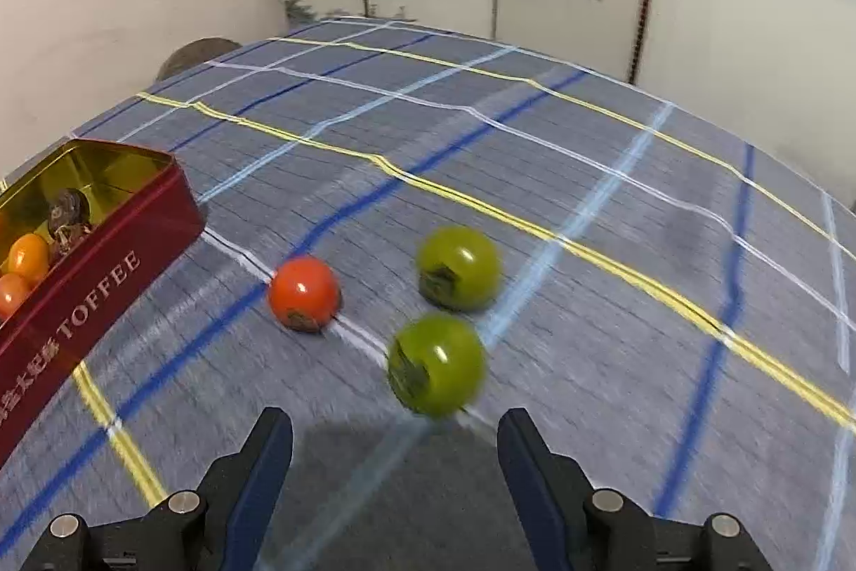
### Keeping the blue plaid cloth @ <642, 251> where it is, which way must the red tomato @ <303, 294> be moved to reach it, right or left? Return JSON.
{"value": "right"}

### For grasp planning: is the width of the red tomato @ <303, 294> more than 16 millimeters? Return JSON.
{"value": true}

